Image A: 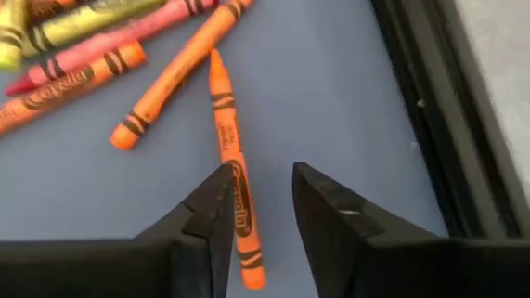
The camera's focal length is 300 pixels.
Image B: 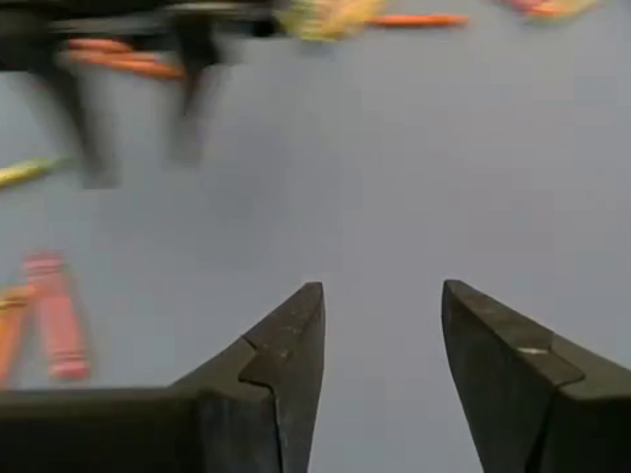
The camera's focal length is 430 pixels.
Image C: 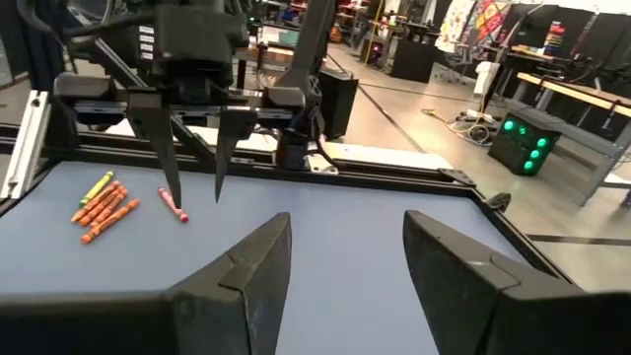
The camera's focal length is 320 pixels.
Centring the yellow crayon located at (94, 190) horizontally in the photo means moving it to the right.
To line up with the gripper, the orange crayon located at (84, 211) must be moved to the right in this image.
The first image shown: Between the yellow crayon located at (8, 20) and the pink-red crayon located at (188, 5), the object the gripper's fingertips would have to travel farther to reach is the yellow crayon.
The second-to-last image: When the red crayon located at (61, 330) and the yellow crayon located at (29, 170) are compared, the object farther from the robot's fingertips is the yellow crayon.
